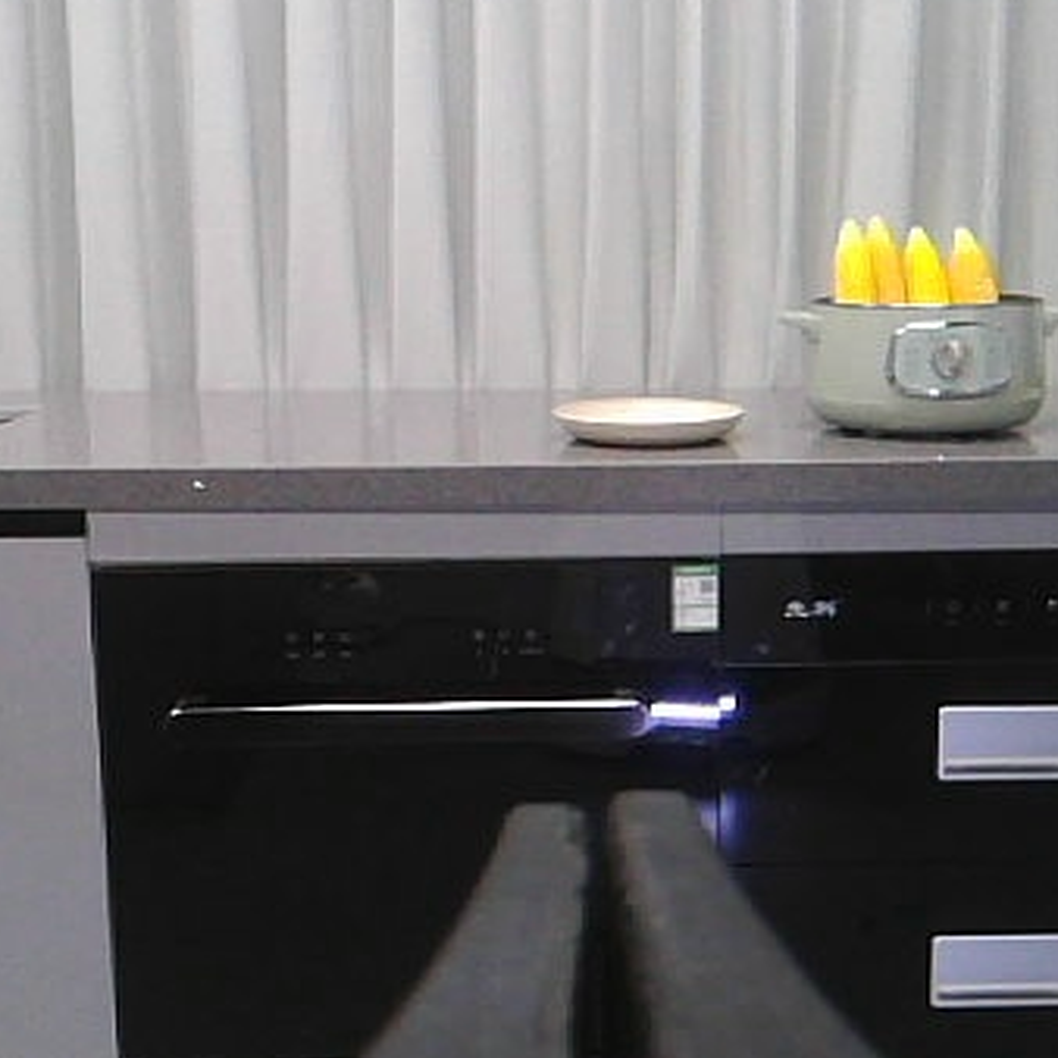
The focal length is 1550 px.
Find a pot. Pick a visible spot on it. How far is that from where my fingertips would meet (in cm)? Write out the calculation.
Where the fingertips would meet: at (592, 904), depth ~ 12.0 cm
Pot: at (956, 367), depth ~ 154.1 cm
Ahead = object depth - fingertip depth = 154.1 - 12.0 = 142.1 cm
Right of the fingertips ~ 36.4 cm
Down from the fingertips ~ -17.9 cm
Total distance = sqrt(ahead**2 + right**2 + down**2) = sqrt(142.1**2 + 36.4**2 + (-17.9)**2) = 147.8 cm
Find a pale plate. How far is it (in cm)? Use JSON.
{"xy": [665, 430], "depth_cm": 154.4}
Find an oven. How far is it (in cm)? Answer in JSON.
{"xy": [1006, 784], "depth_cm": 145.7}
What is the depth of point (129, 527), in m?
1.381
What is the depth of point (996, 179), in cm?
203.4
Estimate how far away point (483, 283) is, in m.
2.021
